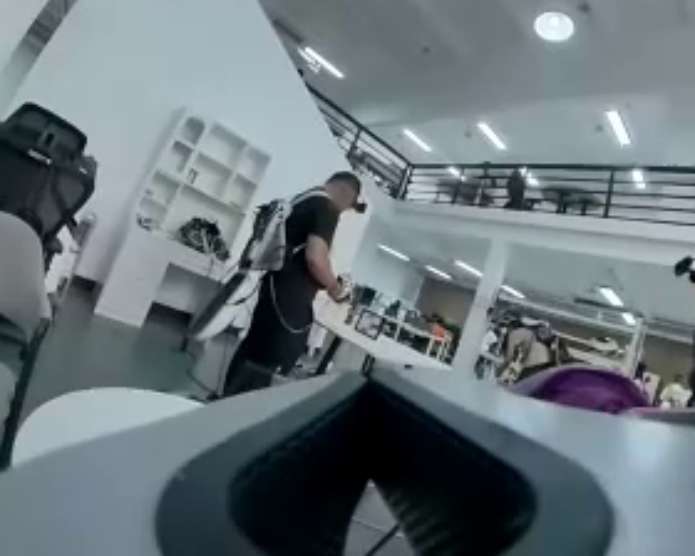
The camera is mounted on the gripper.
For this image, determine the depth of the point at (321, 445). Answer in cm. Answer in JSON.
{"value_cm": 9.3}
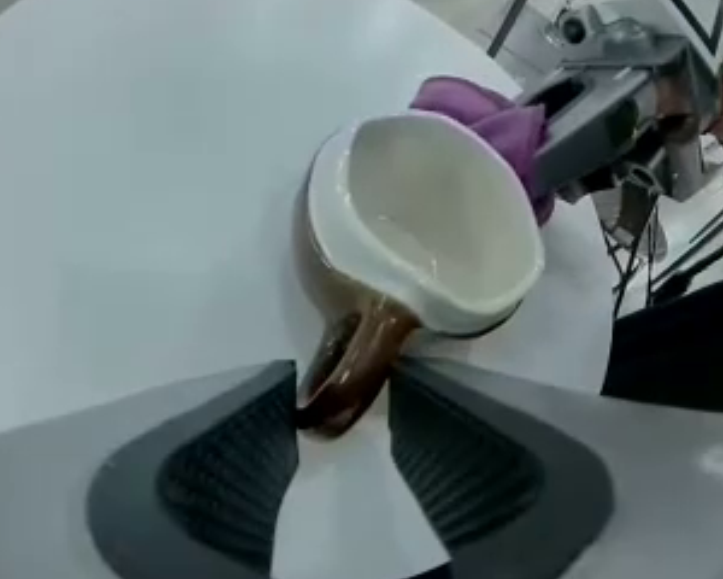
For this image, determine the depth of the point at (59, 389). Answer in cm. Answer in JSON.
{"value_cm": 15.4}
